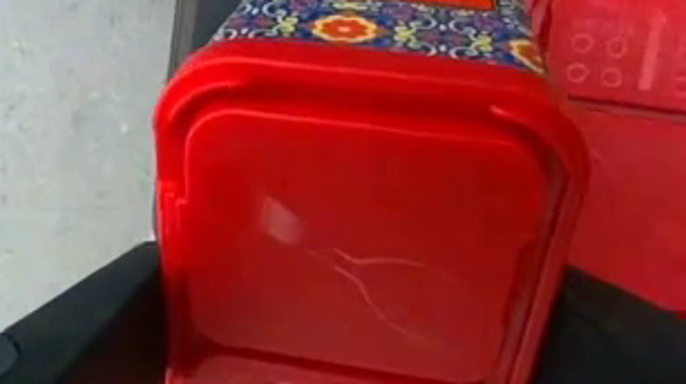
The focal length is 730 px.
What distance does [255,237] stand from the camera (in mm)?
85

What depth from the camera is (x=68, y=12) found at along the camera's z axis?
110.9 centimetres

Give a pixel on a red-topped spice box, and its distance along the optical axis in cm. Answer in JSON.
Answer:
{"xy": [365, 284], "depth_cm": 8.7}

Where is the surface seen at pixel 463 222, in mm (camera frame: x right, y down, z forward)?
(13, 3, 81)

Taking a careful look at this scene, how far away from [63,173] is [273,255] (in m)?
1.14

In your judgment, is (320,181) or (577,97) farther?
(577,97)

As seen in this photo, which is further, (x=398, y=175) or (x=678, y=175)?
(x=678, y=175)

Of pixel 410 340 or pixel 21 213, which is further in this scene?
pixel 21 213

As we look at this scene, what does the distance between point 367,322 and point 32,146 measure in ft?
3.85

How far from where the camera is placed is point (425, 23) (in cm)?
8.8

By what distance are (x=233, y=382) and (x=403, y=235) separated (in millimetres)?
34

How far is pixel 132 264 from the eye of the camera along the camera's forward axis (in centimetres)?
9.2

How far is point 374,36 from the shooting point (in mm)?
83

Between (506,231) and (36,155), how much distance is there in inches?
46.52

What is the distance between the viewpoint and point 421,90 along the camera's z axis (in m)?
0.07

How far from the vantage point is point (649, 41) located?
0.14m

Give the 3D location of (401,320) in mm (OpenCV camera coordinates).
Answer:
(7, 15, 89)

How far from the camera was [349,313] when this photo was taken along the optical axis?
8.9 cm
